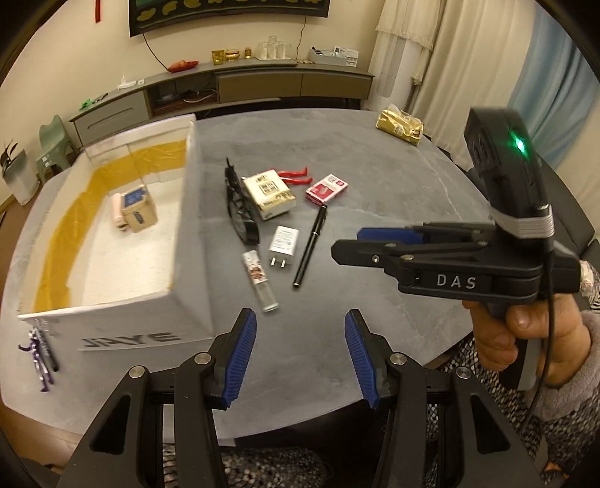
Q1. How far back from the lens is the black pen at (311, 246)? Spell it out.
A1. Thirty-one centimetres.

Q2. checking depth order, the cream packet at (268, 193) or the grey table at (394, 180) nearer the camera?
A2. The cream packet.

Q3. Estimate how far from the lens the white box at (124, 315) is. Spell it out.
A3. Fourteen centimetres.

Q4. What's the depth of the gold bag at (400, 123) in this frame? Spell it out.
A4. Fifty-four centimetres.

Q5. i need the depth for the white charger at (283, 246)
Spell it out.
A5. Twenty-nine centimetres.

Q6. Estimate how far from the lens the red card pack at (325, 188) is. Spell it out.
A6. Thirty-seven centimetres.

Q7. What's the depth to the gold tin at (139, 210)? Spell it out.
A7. Twenty-eight centimetres.

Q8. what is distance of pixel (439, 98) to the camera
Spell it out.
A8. One hundred thirty-two centimetres.

